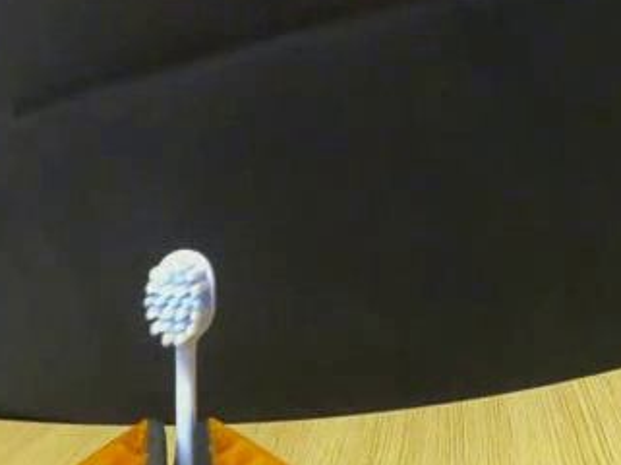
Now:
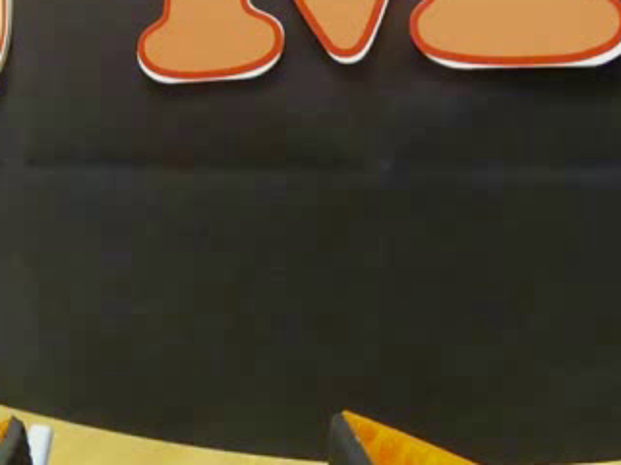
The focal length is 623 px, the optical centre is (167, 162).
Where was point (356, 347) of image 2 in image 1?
[517, 237]
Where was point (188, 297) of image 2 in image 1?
[279, 227]
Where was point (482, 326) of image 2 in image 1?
out of view
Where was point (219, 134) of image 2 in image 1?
out of view
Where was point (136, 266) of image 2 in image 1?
[198, 204]
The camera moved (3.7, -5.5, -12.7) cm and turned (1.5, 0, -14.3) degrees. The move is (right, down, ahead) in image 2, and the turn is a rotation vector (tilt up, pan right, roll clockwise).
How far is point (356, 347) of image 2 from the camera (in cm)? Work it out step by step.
Same point in image 1: (517, 237)
Lens distortion: too large to triangulate
Estimated depth ~ 43.7 cm
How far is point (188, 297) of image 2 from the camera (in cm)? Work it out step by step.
Same point in image 1: (279, 227)
Lens distortion: too large to triangulate
Estimated depth ~ 49.6 cm
